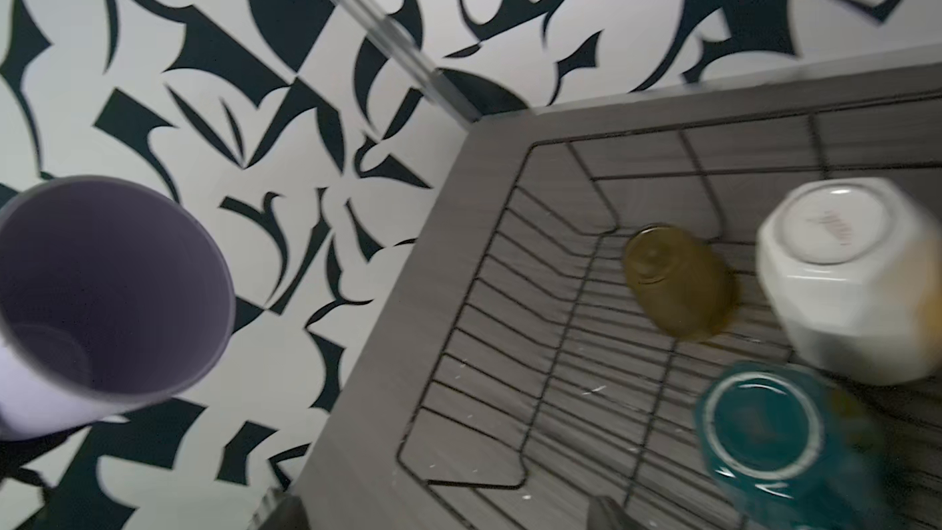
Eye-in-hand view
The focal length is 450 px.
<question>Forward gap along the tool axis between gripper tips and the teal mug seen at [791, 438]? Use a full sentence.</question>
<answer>Counting only the direction the gripper points, the teal mug seen at [791, 438] is ahead of the jaw tips by 8.4 cm.</answer>
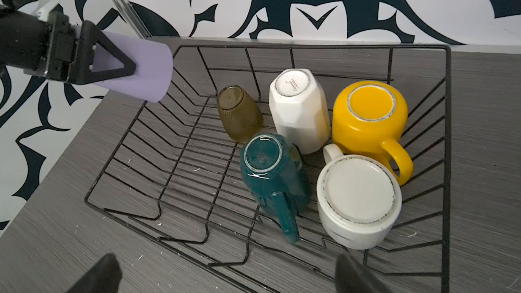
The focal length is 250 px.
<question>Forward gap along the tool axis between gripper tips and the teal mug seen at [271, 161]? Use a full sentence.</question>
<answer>Counting only the direction the gripper points, the teal mug seen at [271, 161] is ahead of the jaw tips by 18.0 cm.</answer>
